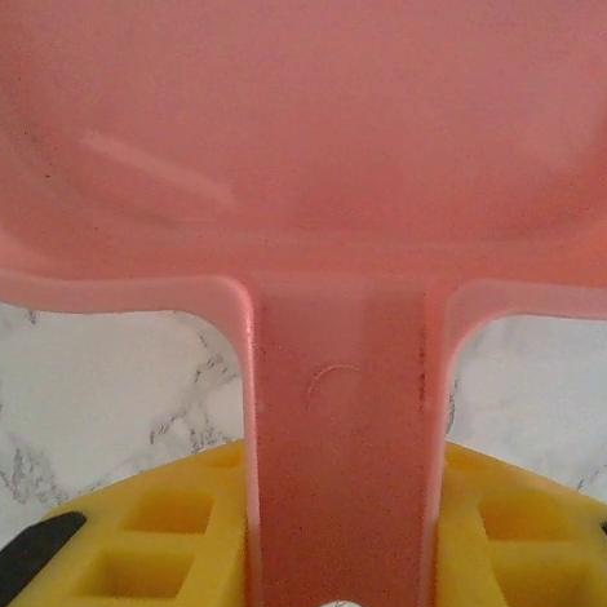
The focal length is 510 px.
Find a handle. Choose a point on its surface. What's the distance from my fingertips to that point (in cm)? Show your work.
Where the fingertips would meet: at (344, 465), depth ~ 9.5 cm
Handle: at (345, 407), depth ~ 6.5 cm
Forward = object depth - fingertip depth = 6.5 - 9.5 = -3.0 cm
Right of the fingertips ~ 0.0 cm
Down from the fingertips ~ -1.7 cm
Total distance = sqrt(forward**2 + right**2 + down**2) = sqrt((-3.0)**2 + 0.0**2 + (-1.7)**2) = 3.4 cm
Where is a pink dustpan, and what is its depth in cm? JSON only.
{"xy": [348, 181], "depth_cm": 9.2}
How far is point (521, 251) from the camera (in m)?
0.090
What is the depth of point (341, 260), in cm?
8.7
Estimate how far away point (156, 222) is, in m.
0.092
